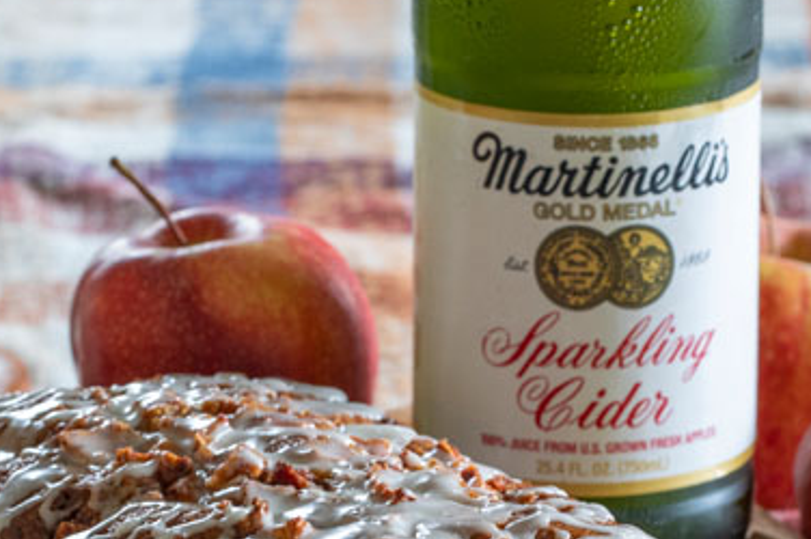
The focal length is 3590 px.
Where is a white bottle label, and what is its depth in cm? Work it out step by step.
Pixel: (587, 289)
Edge pixels: (557, 117), (626, 492)
Size in pixels = √((626 − 557)² + (492 − 117)²) = 381 px
True size ≈ 9.3 cm
Distance from the camera = focal length × true size ÷ size in pixels = 3590 × 9.3 ÷ 381 = 87.6 cm
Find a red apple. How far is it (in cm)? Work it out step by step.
Pixel: (225, 305)
Edge pixels: (74, 296), (372, 313)
Size in pixels = √((372 − 74)² + (313 − 296)²) = 298 px
True size ≈ 8.0 cm
Distance from the camera = focal length × true size ÷ size in pixels = 3590 × 8.0 ÷ 298 = 96.4 cm
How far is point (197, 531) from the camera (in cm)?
79.3
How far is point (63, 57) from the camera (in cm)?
143.4
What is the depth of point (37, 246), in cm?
122.6
